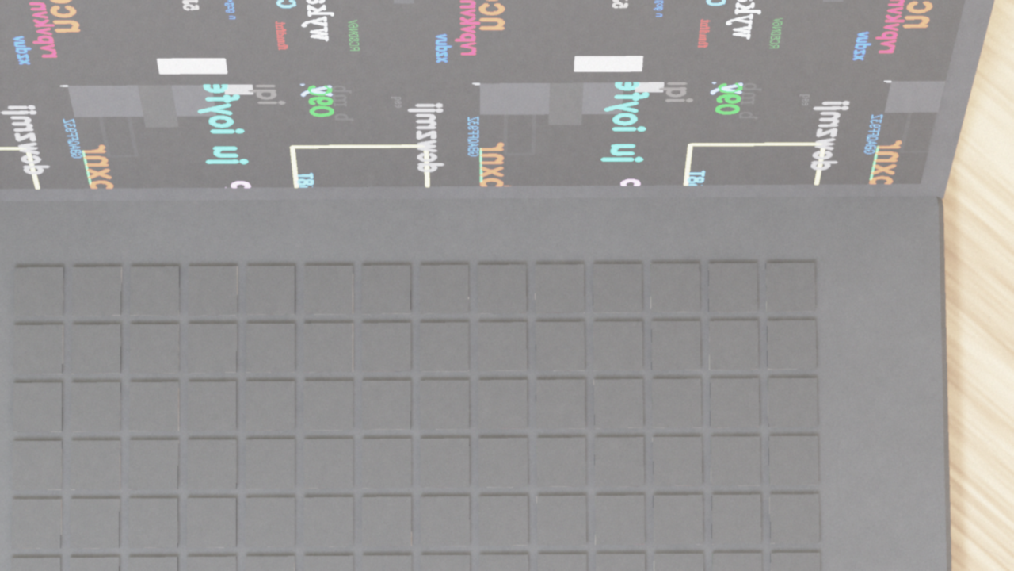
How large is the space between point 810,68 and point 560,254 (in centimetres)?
11.8

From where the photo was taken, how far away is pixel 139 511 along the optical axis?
106.0cm

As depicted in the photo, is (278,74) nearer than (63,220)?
Yes

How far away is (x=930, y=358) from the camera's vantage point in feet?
3.507

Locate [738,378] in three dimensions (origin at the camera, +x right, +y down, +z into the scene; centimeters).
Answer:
(7.6, 3.1, 106.7)

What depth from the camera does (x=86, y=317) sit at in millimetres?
1068

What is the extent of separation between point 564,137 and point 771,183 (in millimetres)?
75

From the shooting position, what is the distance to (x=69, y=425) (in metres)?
1.064

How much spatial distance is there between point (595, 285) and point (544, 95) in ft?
0.273

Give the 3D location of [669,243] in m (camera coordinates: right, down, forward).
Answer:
(0.053, -0.014, 1.073)

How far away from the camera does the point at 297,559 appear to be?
3.477ft

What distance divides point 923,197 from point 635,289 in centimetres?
10.0

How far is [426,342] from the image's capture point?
3.502ft

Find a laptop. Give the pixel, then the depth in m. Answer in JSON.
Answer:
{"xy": [478, 283], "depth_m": 1.070}

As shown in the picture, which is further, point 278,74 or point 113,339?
point 113,339

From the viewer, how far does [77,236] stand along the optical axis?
1072 mm

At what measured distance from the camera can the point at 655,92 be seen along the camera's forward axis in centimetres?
101.3
